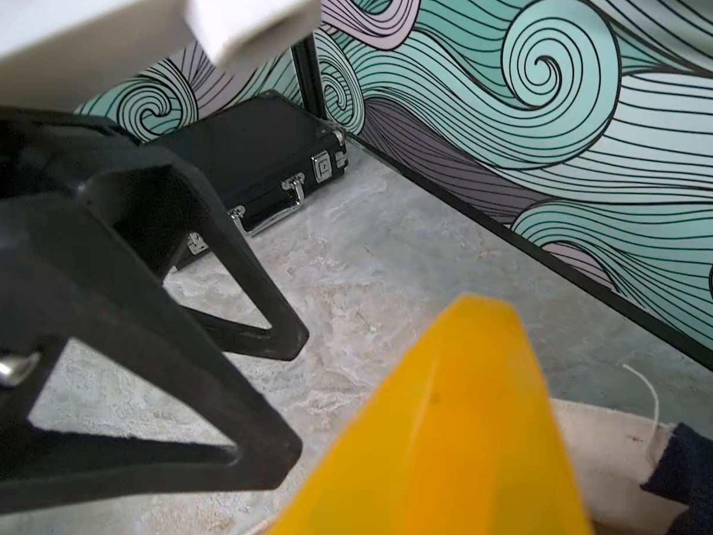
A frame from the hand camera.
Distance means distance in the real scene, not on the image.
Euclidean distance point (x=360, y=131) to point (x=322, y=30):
15.4 cm.
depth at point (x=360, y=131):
71.7 cm.
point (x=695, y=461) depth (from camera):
12.1 cm.
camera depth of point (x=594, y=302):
43.9 cm.
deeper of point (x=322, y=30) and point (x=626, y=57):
Point (x=322, y=30).
